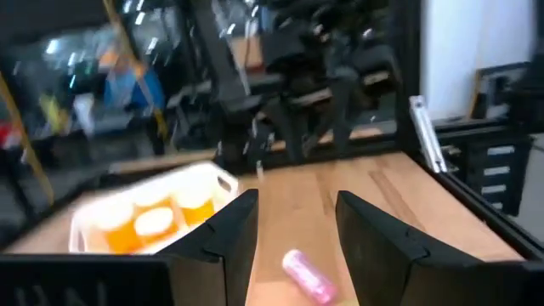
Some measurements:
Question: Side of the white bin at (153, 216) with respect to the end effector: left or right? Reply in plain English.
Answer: Confirmed: left.

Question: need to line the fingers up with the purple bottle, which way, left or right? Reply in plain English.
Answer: Confirmed: right.

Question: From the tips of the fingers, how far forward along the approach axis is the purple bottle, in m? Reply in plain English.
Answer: About 0.129 m along the axis.

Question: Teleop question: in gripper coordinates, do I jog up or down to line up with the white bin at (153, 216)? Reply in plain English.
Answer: Shift down.

